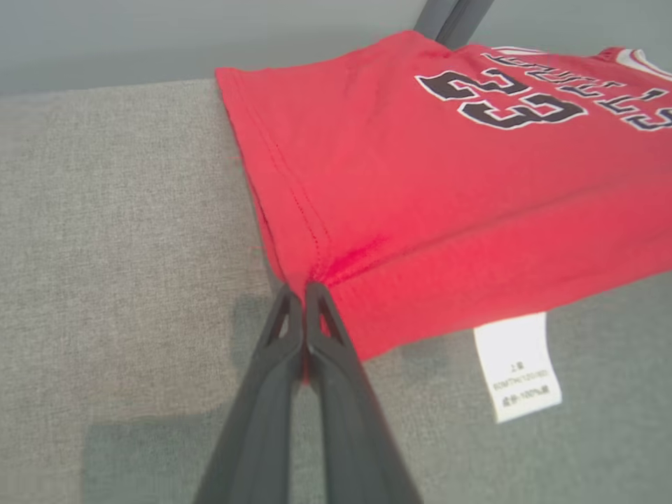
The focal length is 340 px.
Question: Is the spot at pixel [514, 439] nearer the camera than the spot at pixel [241, 18], or is it the reverse? Tell me briefly.
Answer: The closer one is the spot at pixel [514, 439].

Question: How much more remote from the camera is the spot at pixel [189, 43] than the spot at pixel [203, 295]? Tell me briefly.
Answer: The spot at pixel [189, 43] is 228 millimetres farther back.

Question: Of the spot at pixel [43, 327] and the spot at pixel [502, 441], which sits deeper in the scene? Tell me briefly.
Answer: The spot at pixel [502, 441].

Question: Need depth of the spot at pixel [159, 212] from the camera. Tell me briefly.
Answer: Maybe 187 millimetres.

Question: Measure the straight-line distance from the spot at pixel [514, 439] to the spot at pixel [159, 212]. Tell me briefly.
Answer: About 233 millimetres.

Question: distance from the spot at pixel [43, 327] to the spot at pixel [502, 441]? Tell me briefly.
Answer: approx 248 millimetres

